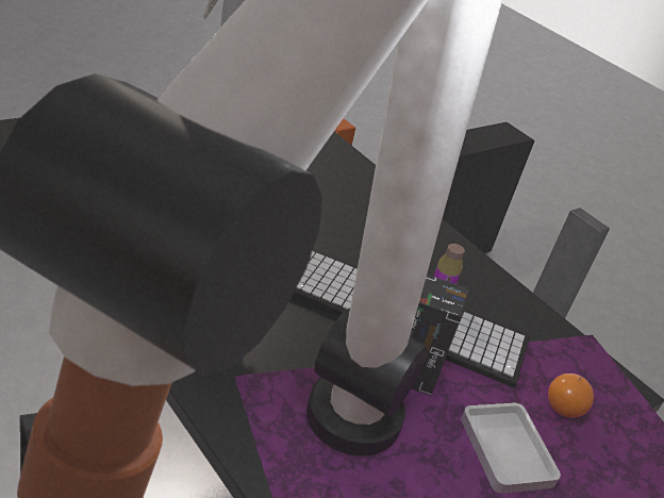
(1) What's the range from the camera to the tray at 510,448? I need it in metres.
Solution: 1.092 m
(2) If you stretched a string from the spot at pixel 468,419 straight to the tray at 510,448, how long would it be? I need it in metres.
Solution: 0.073 m
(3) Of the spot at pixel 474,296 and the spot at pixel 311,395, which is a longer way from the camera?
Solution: the spot at pixel 474,296
